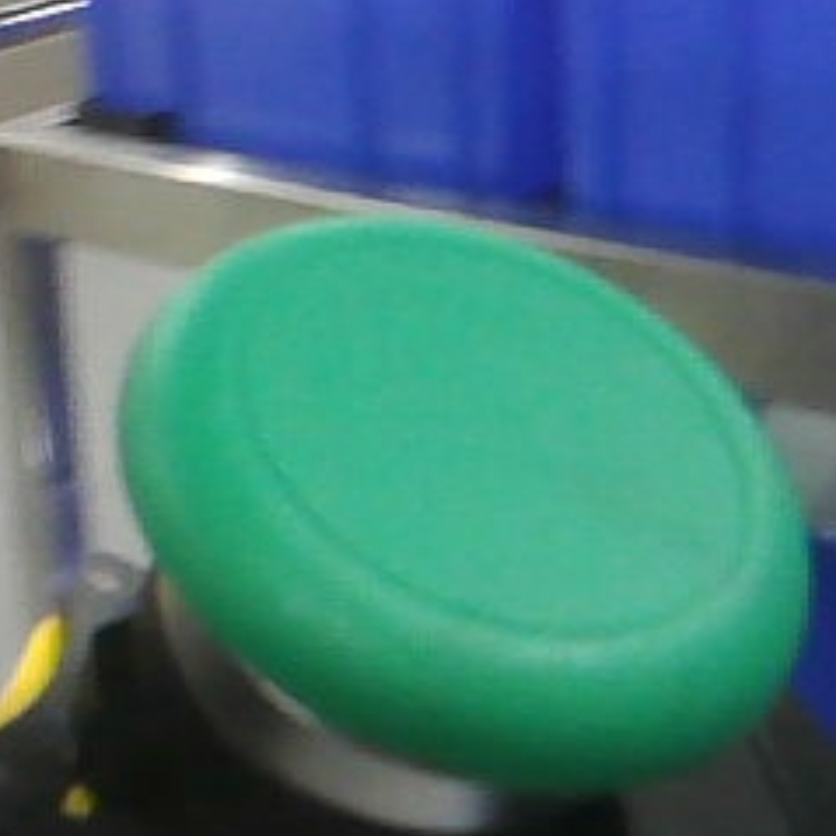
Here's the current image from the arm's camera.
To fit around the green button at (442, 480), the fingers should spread 4.0 cm.
